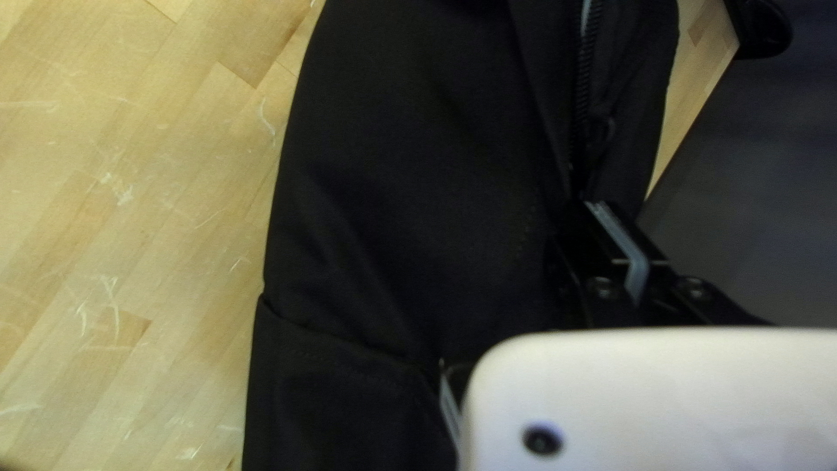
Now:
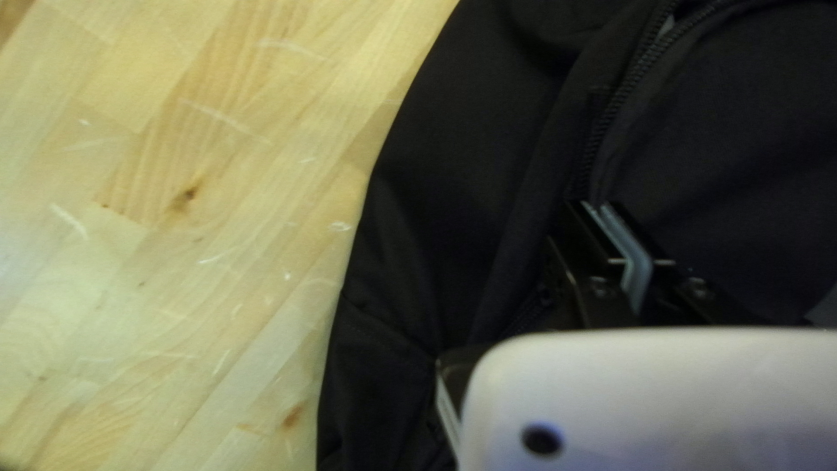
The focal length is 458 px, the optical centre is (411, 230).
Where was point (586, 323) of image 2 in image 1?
on the gripper
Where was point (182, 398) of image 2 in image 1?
out of view
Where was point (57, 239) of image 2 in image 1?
out of view
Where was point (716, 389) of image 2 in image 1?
on the gripper
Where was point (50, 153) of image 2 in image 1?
out of view
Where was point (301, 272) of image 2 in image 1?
out of view
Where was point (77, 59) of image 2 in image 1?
out of view
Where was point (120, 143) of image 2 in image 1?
out of view
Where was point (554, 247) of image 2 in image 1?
on the gripper
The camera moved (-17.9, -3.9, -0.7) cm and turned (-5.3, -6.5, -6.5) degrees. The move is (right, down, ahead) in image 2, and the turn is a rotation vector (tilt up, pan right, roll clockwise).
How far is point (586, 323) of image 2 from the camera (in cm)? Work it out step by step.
Match in image 1: it moves with the camera, so can't triangulate
Depth by eye ≈ 10.2 cm
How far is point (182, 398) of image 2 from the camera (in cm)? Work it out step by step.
Match in image 1: out of view, so can't triangulate
Depth by eye ≈ 28.2 cm
